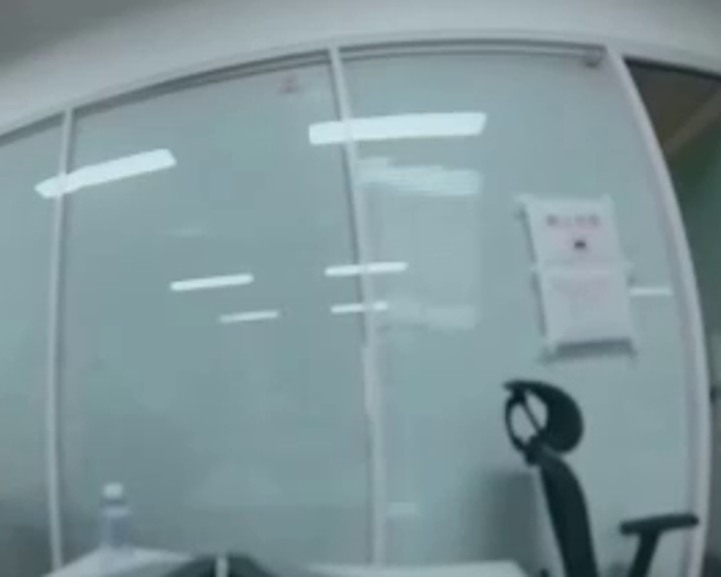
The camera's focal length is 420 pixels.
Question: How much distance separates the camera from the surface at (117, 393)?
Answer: Looks like 115.0cm.

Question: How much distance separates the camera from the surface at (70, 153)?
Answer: Looks like 139.3cm.

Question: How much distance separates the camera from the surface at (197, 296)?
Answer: Looks like 125.1cm.

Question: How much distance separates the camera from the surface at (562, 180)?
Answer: Looks like 141.9cm.

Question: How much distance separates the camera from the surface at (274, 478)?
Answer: Looks like 111.5cm.

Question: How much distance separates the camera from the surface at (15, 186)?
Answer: Looks like 134.9cm.

